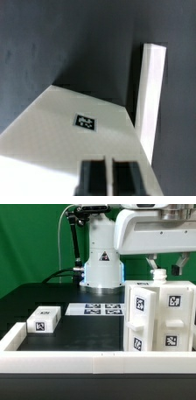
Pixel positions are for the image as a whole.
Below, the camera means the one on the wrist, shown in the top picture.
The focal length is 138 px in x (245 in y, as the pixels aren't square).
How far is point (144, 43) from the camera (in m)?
0.214
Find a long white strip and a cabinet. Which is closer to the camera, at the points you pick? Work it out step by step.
Long white strip: pixel (151, 97), depth: about 19.3 cm
Cabinet: pixel (61, 123), depth: about 13.6 cm
Compare the depths: 13.6 < 19.3
Answer: cabinet
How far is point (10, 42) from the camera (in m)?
0.209
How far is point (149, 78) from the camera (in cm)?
19.0
